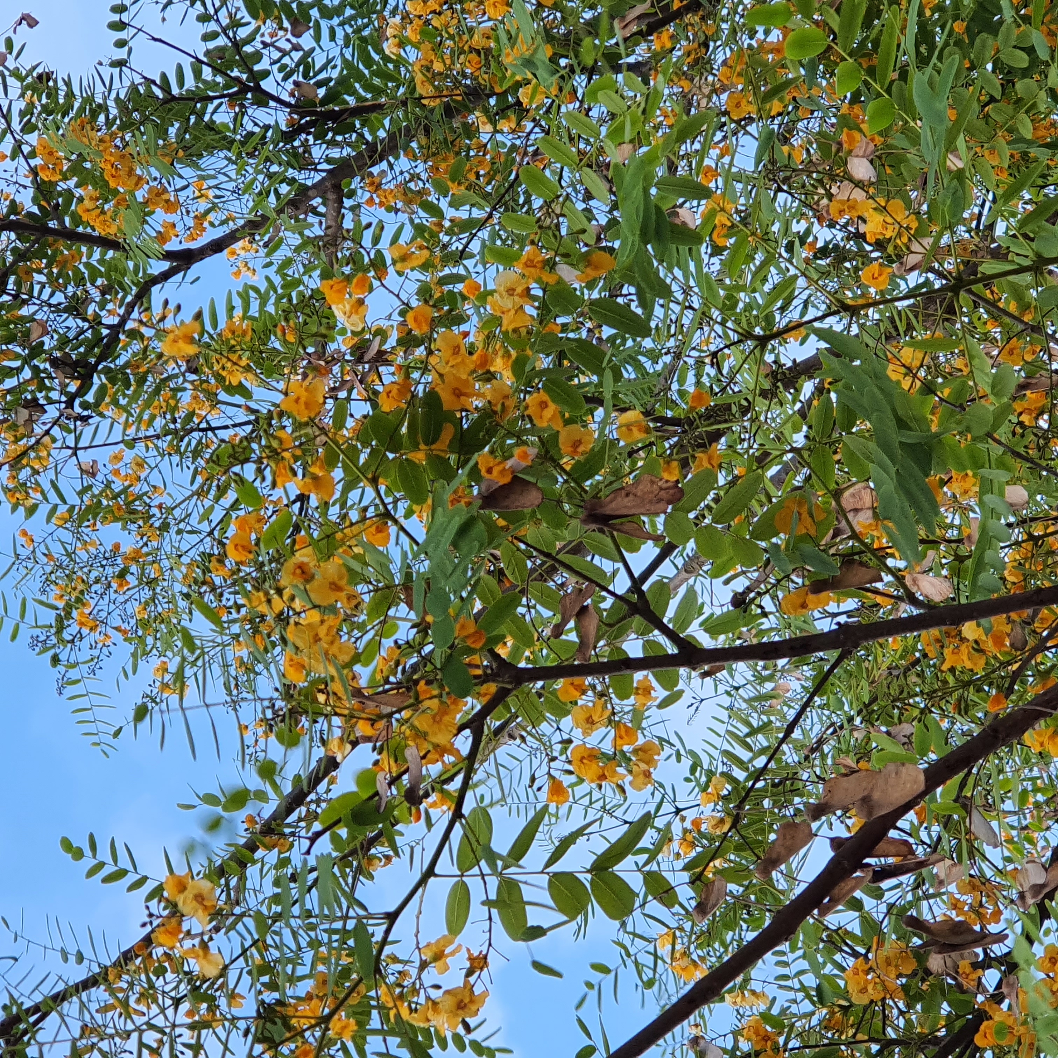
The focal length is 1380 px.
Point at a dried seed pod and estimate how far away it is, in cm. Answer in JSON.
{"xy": [870, 791], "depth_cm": 71.5}
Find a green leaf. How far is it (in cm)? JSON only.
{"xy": [511, 908], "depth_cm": 66.2}
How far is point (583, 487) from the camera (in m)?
0.69
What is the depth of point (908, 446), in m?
0.65
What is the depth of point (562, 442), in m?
0.71
